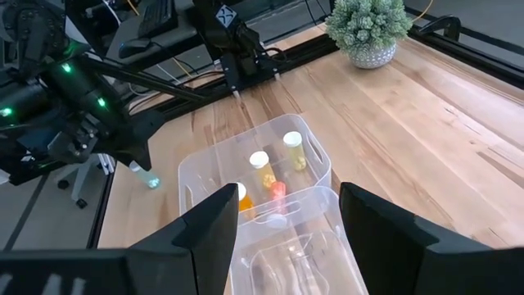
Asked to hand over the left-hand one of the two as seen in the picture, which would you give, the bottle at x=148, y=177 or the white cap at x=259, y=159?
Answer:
the bottle
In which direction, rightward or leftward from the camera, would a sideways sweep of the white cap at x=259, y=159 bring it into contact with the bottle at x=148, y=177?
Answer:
leftward
